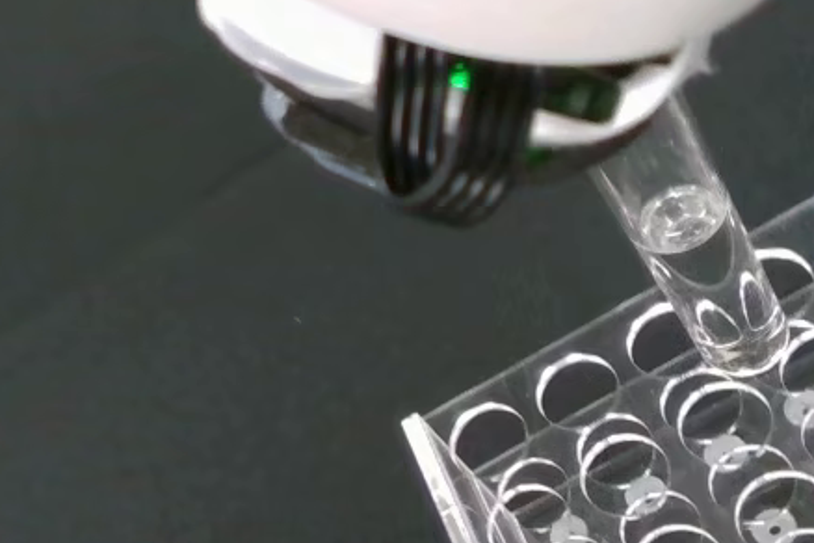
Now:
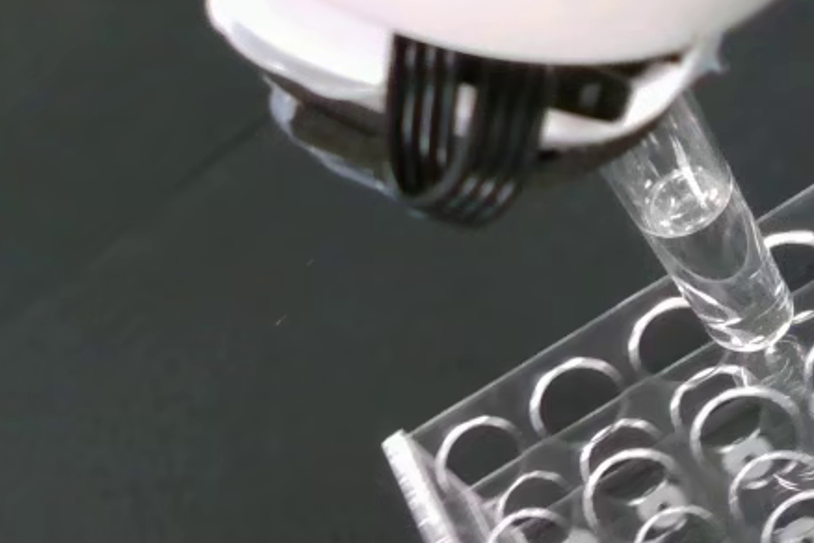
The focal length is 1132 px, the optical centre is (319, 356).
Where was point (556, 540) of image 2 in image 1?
[550, 520]
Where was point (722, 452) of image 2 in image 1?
[702, 444]
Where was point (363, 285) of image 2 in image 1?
[376, 288]
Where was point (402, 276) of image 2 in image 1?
[412, 281]
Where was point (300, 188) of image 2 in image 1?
[318, 197]
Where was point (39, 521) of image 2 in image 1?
[64, 497]
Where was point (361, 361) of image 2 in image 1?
[372, 358]
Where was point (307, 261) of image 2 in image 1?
[324, 264]
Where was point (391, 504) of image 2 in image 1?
[396, 489]
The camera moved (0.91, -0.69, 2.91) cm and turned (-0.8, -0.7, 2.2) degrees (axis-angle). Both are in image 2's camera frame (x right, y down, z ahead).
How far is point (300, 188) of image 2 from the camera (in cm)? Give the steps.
In image 1: (318, 197)
Lens distortion: small
Without the rotation = (318, 197) rotated by (0.8, 0.7, -2.2) degrees = (325, 181)
Parallax in x = 325 - 300 = 25 px
Pixels from centre = 325 - 319 = 6 px
Depth = (focal length * move right - pixels from centre * move ahead) / parallax = (1132 * 0.91 - 6 * 2.91) / 25 = (1030.12 - 17.46) / 25 = 1012.66 / 25 = 40.5 cm
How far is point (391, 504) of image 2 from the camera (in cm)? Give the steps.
In image 1: (396, 489)
Lens distortion: small
Without the rotation = (396, 489) rotated by (0.8, 0.7, -2.2) degrees = (415, 470)
Parallax in y = 470 - 504 = -34 px
Pixels from centre = 470 - 356 = 114 px
Depth = (focal length * move down - pixels from centre * move ahead) / parallax = (1132 * (-0.69) - 114 * 2.91) / (-34) = (-781.08 - 331.74) / (-34) = -1112.82 / (-34) = 32.7 cm
